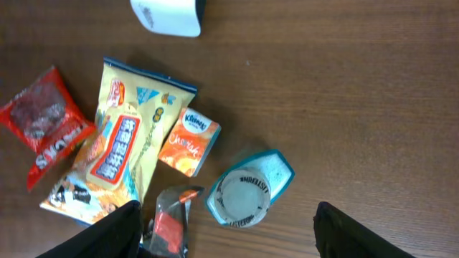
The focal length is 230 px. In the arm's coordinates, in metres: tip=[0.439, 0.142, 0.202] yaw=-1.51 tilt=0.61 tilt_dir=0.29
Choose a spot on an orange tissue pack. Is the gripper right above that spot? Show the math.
Orange tissue pack: pixel (195, 131)
Spot straight below the gripper: (236, 202)
Gap right in the picture ~ -0.069 m
Gap up in the picture ~ 0.062 m
Picture right, in the arm's axes = (cos(yaw), sin(yaw)) = (cos(-1.51), sin(-1.51)) = (0.061, -0.998)
Picture up, in the arm's axes = (-sin(yaw), cos(yaw)) = (0.998, 0.061)
Move = gap right * picture right + gap up * picture up = -0.069 * (0.061, -0.998) + 0.062 * (0.998, 0.061) = (0.058, 0.073) m
Goal = tip + move = (0.439, 0.142) + (0.058, 0.073) = (0.497, 0.215) m
Length of the move = sqrt(0.058**2 + 0.073**2) = 0.093 m
Lined up (within 0.02 m)? 0.093 >= 0.02, so no
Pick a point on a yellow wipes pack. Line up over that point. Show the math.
Yellow wipes pack: pixel (144, 97)
Spot straight below the gripper: (236, 202)
Gap right in the picture ~ -0.137 m
Gap up in the picture ~ 0.107 m
Picture right, in the arm's axes = (cos(yaw), sin(yaw)) = (cos(-1.51), sin(-1.51)) = (0.061, -0.998)
Picture up, in the arm's axes = (-sin(yaw), cos(yaw)) = (0.998, 0.061)
Move = gap right * picture right + gap up * picture up = -0.137 * (0.061, -0.998) + 0.107 * (0.998, 0.061) = (0.098, 0.143) m
Goal = tip + move = (0.439, 0.142) + (0.098, 0.143) = (0.537, 0.285) m
Length of the move = sqrt(0.098**2 + 0.143**2) = 0.173 m
Lined up before the move (within 0.02 m)? 0.173 >= 0.02, so no
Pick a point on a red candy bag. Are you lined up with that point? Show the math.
Red candy bag: pixel (41, 115)
Spot straight below the gripper: (236, 202)
Gap right in the picture ~ -0.294 m
Gap up in the picture ~ 0.088 m
Picture right, in the arm's axes = (cos(yaw), sin(yaw)) = (cos(-1.51), sin(-1.51)) = (0.061, -0.998)
Picture up, in the arm's axes = (-sin(yaw), cos(yaw)) = (0.998, 0.061)
Move = gap right * picture right + gap up * picture up = -0.294 * (0.061, -0.998) + 0.088 * (0.998, 0.061) = (0.070, 0.299) m
Goal = tip + move = (0.439, 0.142) + (0.070, 0.299) = (0.509, 0.441) m
Length of the move = sqrt(0.070**2 + 0.299**2) = 0.307 m
Lined up (within 0.02 m)? 0.307 >= 0.02, so no
